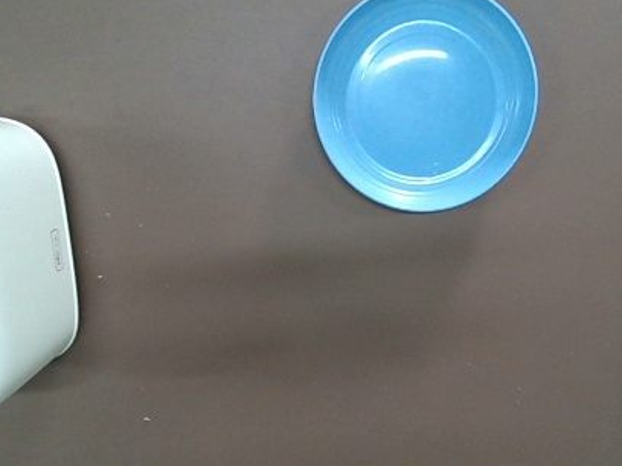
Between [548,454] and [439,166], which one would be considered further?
[548,454]

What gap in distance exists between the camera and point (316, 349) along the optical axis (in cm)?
59.7

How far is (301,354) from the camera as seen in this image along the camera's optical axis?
23.54 inches

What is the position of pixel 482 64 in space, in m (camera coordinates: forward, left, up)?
(0.533, -0.154, 0.151)

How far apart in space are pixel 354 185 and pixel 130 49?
0.767 feet

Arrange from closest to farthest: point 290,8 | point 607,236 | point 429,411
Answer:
1. point 290,8
2. point 607,236
3. point 429,411

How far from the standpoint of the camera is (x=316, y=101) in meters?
0.53

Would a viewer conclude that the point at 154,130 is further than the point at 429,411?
No

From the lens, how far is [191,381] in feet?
1.99

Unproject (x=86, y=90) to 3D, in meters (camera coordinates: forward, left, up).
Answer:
(0.550, 0.203, 0.128)

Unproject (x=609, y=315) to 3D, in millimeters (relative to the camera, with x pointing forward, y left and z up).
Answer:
(587, -306, -85)

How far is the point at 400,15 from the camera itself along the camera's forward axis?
0.53 m

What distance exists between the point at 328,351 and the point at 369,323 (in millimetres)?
51

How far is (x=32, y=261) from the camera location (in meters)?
0.49

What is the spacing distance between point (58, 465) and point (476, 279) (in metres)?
0.48

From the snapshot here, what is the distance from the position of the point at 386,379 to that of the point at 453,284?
12.2 cm

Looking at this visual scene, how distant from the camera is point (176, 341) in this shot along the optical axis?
59.6cm

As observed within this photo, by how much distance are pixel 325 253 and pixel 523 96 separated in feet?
0.76

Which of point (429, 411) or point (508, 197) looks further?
point (429, 411)

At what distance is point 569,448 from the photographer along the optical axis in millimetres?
617

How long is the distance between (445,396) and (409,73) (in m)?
0.33

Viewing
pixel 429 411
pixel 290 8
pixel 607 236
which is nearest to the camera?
pixel 290 8

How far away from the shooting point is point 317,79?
20.56 inches
